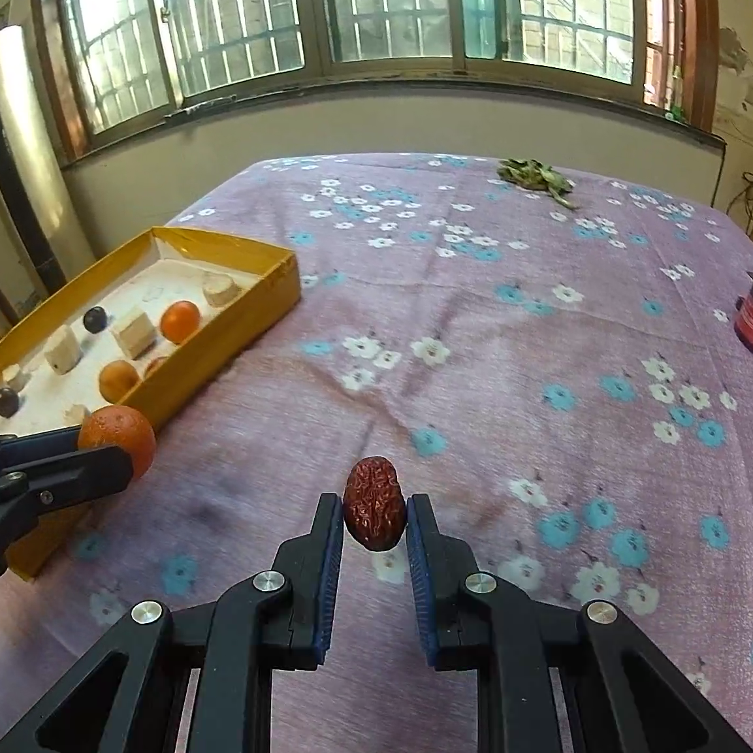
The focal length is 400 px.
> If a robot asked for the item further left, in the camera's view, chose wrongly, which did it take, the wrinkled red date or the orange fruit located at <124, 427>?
the wrinkled red date
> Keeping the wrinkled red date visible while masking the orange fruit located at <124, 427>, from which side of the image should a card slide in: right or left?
left
